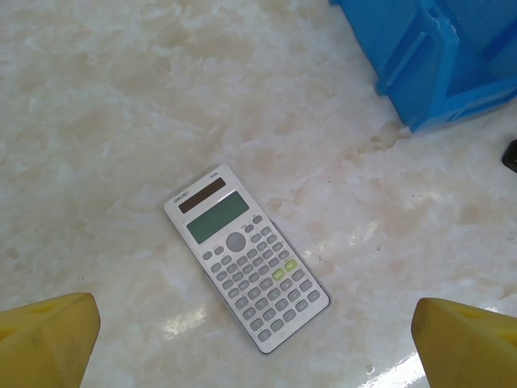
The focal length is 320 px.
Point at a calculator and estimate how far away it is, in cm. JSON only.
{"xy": [262, 279], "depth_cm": 29.2}
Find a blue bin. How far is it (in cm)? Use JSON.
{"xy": [442, 56], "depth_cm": 25.2}
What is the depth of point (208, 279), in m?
0.305
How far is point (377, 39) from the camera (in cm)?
33.6
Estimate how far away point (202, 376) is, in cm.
28.3
